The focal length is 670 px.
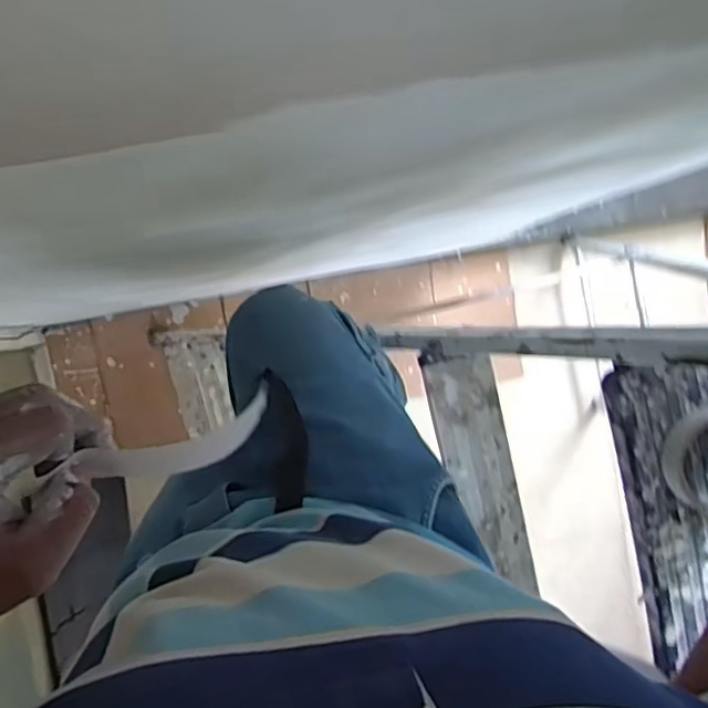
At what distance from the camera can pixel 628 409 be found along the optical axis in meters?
0.59

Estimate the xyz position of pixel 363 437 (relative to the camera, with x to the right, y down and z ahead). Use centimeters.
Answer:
(0.9, 7.9, 63.6)

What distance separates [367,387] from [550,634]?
388 millimetres

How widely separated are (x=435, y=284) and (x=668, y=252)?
80.6 centimetres

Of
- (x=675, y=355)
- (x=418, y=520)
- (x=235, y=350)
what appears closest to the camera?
(x=675, y=355)

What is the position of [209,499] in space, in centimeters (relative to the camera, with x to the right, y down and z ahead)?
(-14.1, 14.2, 65.5)

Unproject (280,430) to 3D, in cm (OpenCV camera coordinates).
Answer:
(-7.3, 7.6, 66.5)

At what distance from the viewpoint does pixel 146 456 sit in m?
0.36

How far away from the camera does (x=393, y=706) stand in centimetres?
24.9

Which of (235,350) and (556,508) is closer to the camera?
(235,350)

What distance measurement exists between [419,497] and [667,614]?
248mm

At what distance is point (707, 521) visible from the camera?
23.22 inches

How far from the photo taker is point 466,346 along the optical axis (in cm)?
75.3

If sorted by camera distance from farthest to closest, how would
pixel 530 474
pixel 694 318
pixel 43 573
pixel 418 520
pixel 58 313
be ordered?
pixel 530 474 > pixel 58 313 > pixel 694 318 > pixel 418 520 > pixel 43 573

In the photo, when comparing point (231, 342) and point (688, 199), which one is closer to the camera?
point (231, 342)

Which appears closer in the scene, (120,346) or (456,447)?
(456,447)

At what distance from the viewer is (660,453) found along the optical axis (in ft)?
1.93

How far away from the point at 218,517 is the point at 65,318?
1199 mm

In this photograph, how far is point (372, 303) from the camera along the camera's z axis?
2.15m

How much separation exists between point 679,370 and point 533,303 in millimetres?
1768

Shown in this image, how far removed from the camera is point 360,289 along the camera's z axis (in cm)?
212.0

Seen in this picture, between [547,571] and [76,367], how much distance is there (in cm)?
163.4

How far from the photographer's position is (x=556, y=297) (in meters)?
2.24
